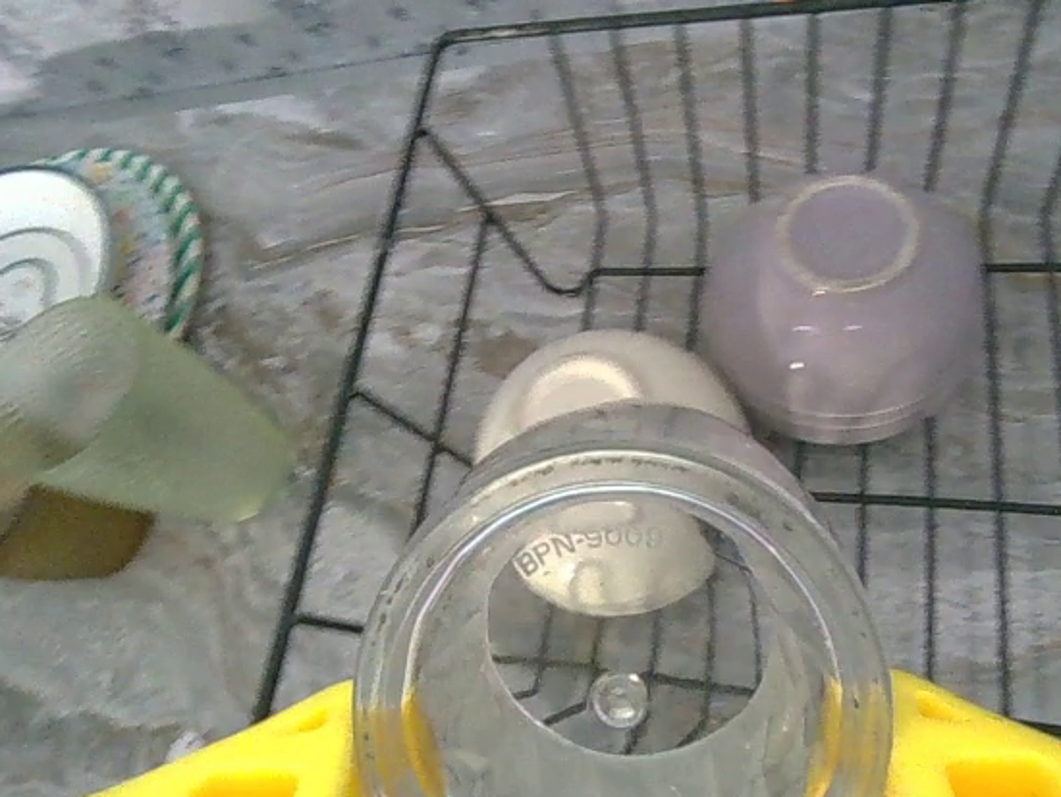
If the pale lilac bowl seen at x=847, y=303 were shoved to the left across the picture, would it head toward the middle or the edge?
the middle
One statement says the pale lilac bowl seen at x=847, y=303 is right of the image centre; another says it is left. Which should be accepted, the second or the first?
the first
